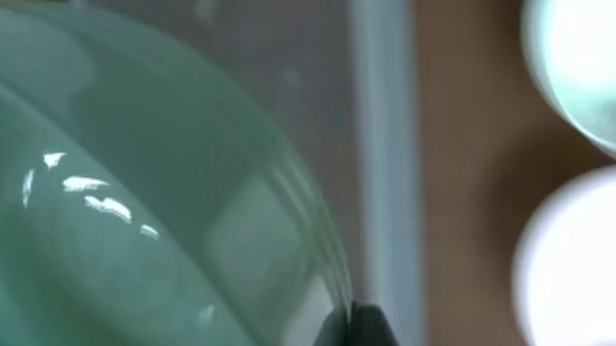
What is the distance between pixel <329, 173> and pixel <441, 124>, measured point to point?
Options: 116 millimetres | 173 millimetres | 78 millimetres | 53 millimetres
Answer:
78 millimetres
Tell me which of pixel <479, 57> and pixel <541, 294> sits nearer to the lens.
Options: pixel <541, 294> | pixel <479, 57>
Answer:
pixel <541, 294>
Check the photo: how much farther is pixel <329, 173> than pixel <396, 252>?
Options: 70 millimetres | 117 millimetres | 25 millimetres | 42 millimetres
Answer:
70 millimetres
